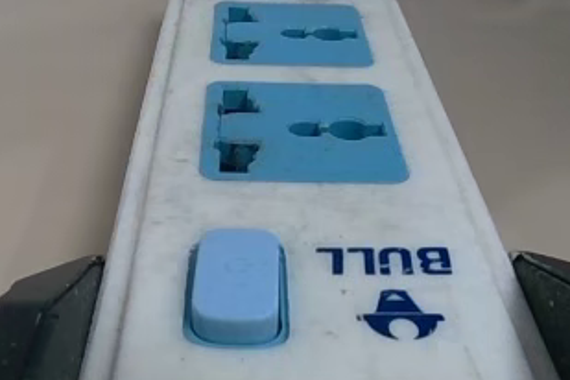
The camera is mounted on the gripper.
Operator: Would it be wrong to call the long white plastic power strip the larger one compared with the blue switch?
a) no
b) yes
Robot: a)
Operator: Would a computed width ratio of the long white plastic power strip over the blue switch below one be a mistake?
a) no
b) yes
Robot: b)
